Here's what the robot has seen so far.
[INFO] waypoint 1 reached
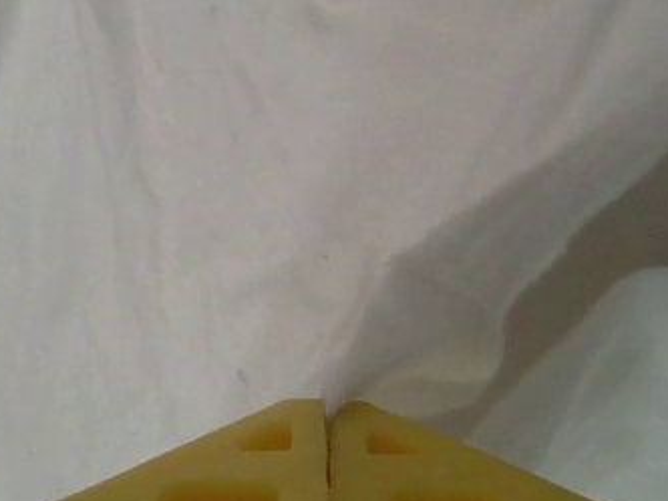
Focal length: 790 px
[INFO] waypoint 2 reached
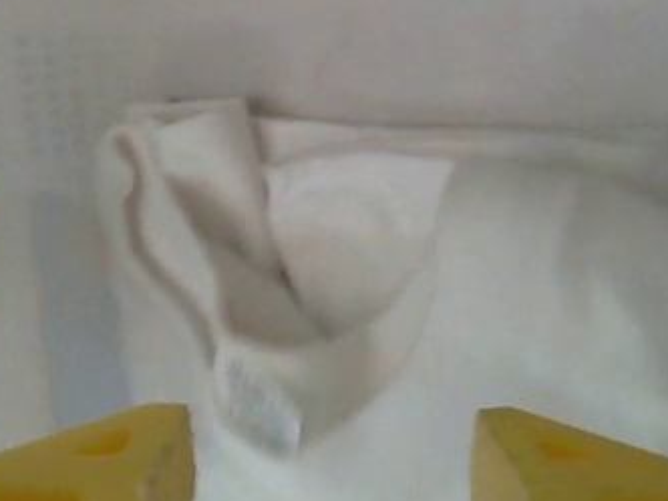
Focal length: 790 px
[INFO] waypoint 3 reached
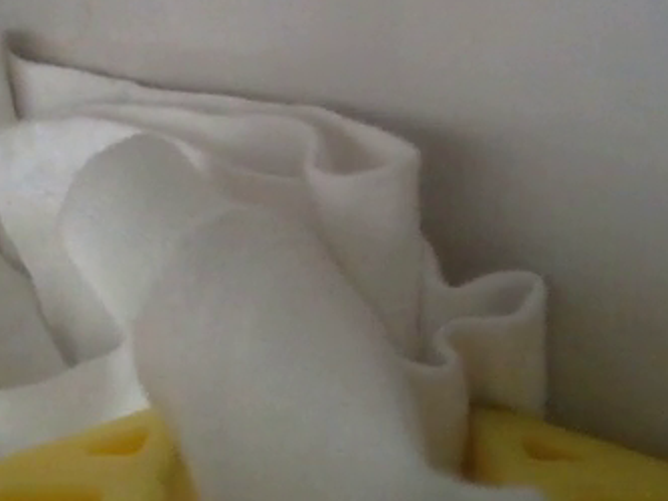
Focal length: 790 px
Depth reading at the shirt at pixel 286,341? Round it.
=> 7 cm
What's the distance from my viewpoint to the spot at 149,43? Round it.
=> 13 cm
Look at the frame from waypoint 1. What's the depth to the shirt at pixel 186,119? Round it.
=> 26 cm
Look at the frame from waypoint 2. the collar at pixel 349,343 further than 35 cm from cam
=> No
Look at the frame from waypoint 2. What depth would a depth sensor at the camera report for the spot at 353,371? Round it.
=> 20 cm
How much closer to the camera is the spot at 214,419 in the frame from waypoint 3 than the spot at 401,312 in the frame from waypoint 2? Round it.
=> 12 cm
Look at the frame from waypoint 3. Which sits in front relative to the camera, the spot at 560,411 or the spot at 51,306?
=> The spot at 560,411
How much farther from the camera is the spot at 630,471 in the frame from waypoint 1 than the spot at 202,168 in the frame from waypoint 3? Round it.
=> 10 cm
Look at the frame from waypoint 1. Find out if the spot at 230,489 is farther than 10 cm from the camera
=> No
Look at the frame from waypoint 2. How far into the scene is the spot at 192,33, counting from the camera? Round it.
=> 24 cm
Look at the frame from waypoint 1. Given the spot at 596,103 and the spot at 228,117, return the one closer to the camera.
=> The spot at 596,103
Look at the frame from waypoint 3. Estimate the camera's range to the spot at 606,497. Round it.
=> 7 cm
